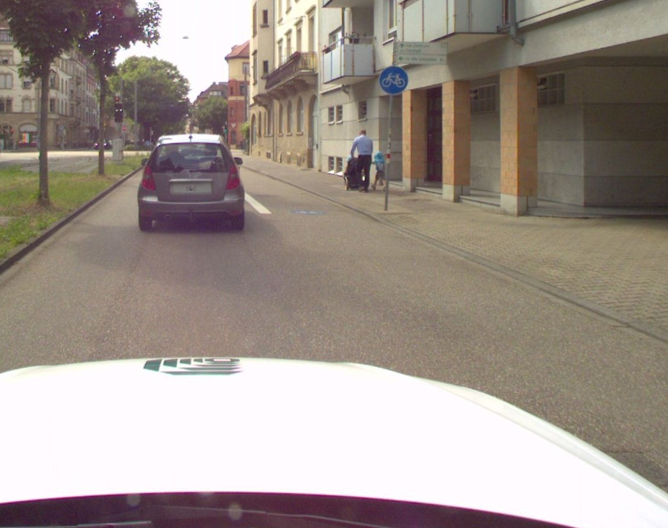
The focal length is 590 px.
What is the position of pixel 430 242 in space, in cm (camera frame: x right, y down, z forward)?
(137, -38, 983)

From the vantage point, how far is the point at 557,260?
834cm

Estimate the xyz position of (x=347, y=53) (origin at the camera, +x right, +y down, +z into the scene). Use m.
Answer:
(0.47, -6.65, 18.88)

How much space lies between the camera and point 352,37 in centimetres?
1876

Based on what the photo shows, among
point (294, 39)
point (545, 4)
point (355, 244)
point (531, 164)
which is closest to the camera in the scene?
point (355, 244)

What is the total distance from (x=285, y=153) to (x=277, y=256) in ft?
94.0

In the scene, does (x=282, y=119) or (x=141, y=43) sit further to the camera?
(x=282, y=119)

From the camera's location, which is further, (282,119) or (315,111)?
(282,119)

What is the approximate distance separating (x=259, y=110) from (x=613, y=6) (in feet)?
128

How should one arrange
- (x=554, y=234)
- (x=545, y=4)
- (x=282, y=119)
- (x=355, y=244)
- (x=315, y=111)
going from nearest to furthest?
1. (x=355, y=244)
2. (x=554, y=234)
3. (x=545, y=4)
4. (x=315, y=111)
5. (x=282, y=119)

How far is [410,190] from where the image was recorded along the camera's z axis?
17.4 metres

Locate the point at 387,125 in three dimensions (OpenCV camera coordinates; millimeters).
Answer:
(1610, -4373, 19426)

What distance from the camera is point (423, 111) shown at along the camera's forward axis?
1692 cm

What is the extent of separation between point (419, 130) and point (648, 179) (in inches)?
224

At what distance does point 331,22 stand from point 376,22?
5.87m

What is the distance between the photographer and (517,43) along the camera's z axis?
38.5 feet

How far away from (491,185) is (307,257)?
30.7 feet

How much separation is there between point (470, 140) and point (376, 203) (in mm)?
2661

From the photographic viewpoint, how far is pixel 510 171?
1245 cm

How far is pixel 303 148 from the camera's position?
30.5m

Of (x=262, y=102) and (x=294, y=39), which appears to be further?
(x=262, y=102)

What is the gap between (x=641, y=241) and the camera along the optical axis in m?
9.44

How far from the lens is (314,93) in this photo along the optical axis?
27.7m
